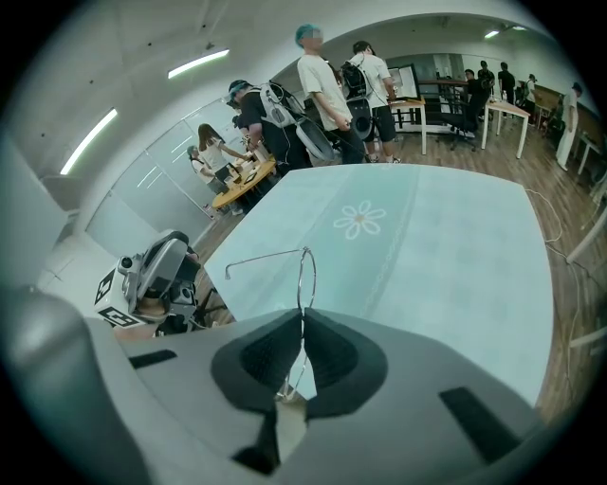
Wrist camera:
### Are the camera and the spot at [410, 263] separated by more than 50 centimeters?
no

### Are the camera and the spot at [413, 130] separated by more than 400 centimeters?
no

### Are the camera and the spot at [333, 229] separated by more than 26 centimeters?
yes

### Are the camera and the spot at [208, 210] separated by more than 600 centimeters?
no

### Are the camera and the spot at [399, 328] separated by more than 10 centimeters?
yes

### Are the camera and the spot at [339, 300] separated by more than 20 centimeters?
yes

